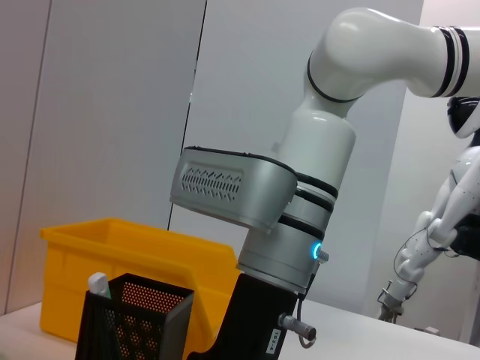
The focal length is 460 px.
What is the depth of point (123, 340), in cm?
36.8
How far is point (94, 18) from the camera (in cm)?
61.5
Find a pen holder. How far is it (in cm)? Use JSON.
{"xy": [139, 322], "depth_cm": 36.4}
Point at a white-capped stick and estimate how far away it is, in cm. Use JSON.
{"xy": [98, 284], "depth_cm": 37.5}
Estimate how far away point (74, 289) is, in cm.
50.6
